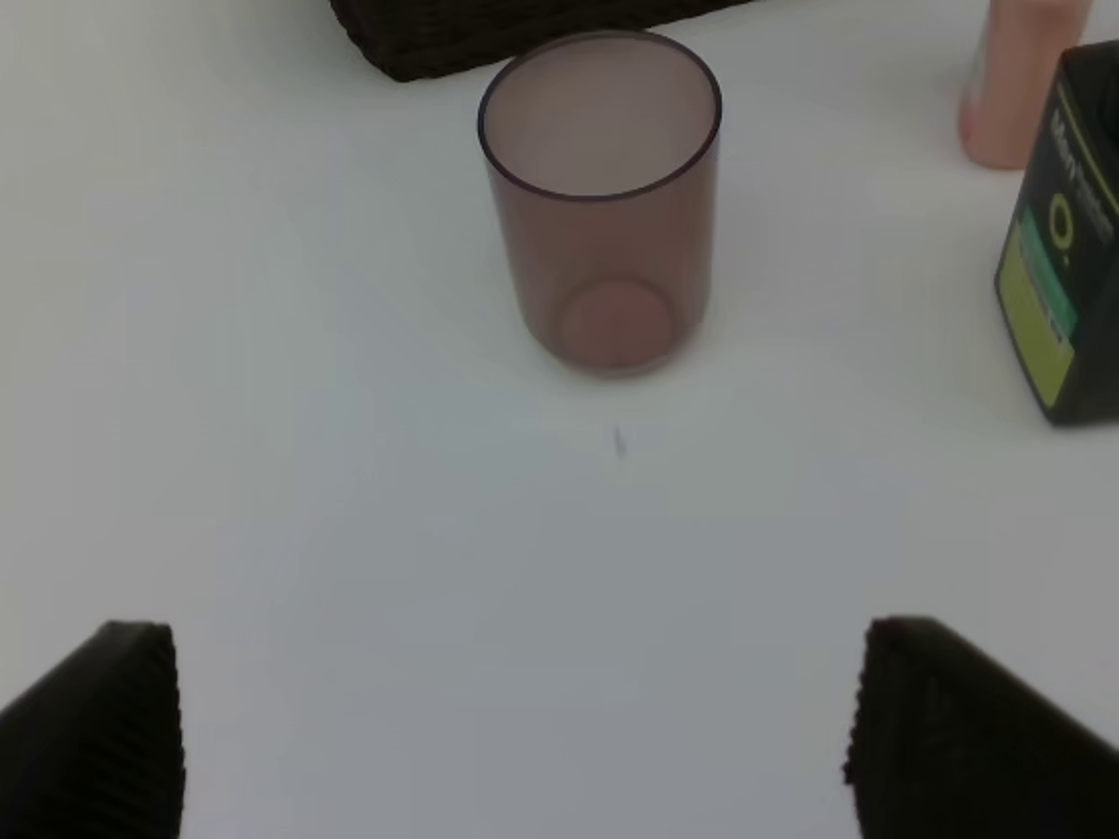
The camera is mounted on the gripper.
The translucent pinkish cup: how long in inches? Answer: 4.1 inches
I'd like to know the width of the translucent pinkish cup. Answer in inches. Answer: 2.4 inches
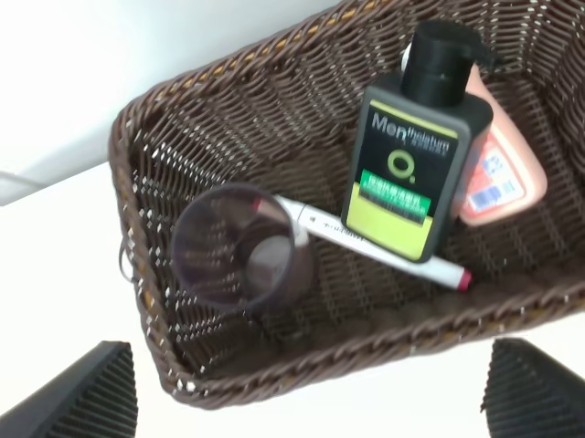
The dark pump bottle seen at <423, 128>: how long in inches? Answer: 5.4 inches
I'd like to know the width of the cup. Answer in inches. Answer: 3.7 inches
